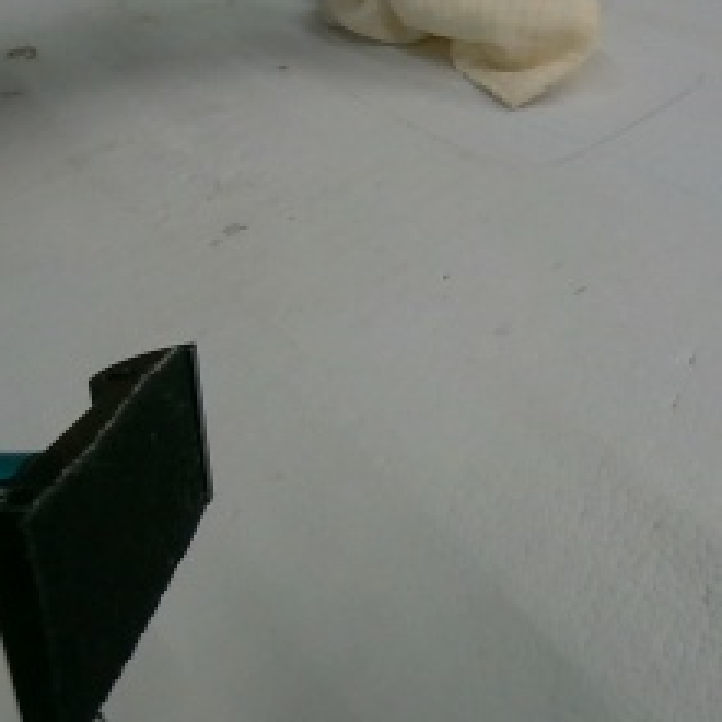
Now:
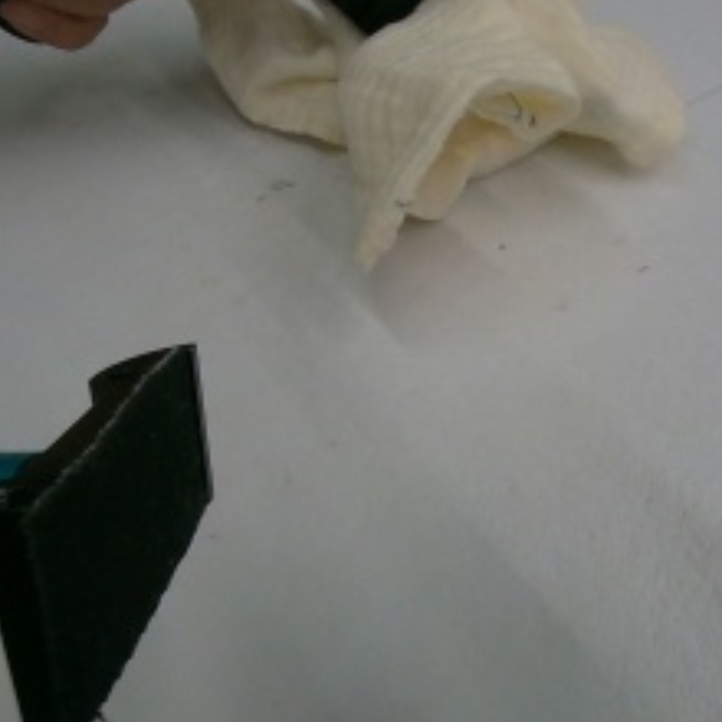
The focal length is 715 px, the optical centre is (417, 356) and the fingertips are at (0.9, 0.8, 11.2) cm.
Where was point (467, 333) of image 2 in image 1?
[413, 361]
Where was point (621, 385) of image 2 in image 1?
[559, 403]
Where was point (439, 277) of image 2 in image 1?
[385, 309]
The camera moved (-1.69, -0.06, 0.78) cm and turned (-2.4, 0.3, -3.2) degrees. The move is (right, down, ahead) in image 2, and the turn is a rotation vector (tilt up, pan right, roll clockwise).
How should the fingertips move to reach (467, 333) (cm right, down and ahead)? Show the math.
Same point in image 1: (413, 361)
Lens distortion: small
Without the rotation = (413, 361) rotated by (2.4, -0.3, 3.2) degrees = (410, 331)
Disparity in x = 410 − 467 = -57 px
Pixels from centre = 410 − 417 = -7 px
Depth = (focal length × move right − pixels from centre × move ahead) / disparity = (715 × (-1.69) − (-7) × 0.78) / (-57) = (-1208.35 − (-5.46)) / (-57) = -1202.89 / (-57) = 21.1 cm
Right of the camera = (x − centre x) × depth / focal length = (467 − 417) × 21.1 / 715 = 1.5 cm
Down from the camera = (y − centre y) × depth / focal length = (333 − 356) × 21.1 / 715 = -0.7 cm
Offset = (right, down, depth) − fingertips = (1.5, -0.7, 21.1) − (0.9, 0.8, 11.2) = (0.6, -1.5, 9.9) cm
Between the fingers? no
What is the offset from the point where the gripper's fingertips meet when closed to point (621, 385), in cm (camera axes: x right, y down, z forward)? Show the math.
Same point in image 1: (559, 403)
Lens distortion: small
Without the rotation = (559, 403) rotated by (2.4, -0.3, 3.2) degrees = (553, 381)
Disparity in x = 553 − 621 = -68 px
Pixels from centre = 553 − 417 = 136 px
Depth = (focal length × move right − pixels from centre × move ahead) / disparity = (715 × (-1.69) − 136 × 0.78) / (-68) = (-1208.35 − 106.08) / (-68) = -1314.43 / (-68) = 19.3 cm
Right of the camera = (x − centre x) × depth / focal length = (621 − 417) × 19.3 / 715 = 5.5 cm
Down from the camera = (y − centre y) × depth / focal length = (385 − 356) × 19.3 / 715 = 0.8 cm
Offset = (right, down, depth) − fingertips = (5.5, 0.8, 19.3) − (0.9, 0.8, 11.2) = (4.6, 0.0, 8.1) cm
Between the fingers? no
